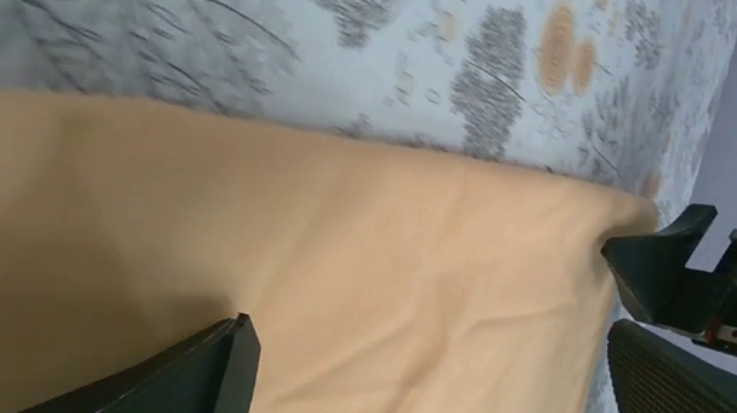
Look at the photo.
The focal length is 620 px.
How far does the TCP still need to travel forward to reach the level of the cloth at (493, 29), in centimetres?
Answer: 12.5 cm
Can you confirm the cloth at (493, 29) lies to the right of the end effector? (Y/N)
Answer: Y
